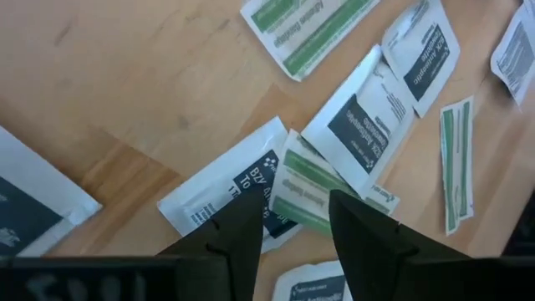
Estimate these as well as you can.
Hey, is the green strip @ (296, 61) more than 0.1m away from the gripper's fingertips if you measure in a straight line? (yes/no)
No.
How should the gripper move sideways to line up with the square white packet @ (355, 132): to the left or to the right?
Right.
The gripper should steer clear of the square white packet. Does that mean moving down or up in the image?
Down.
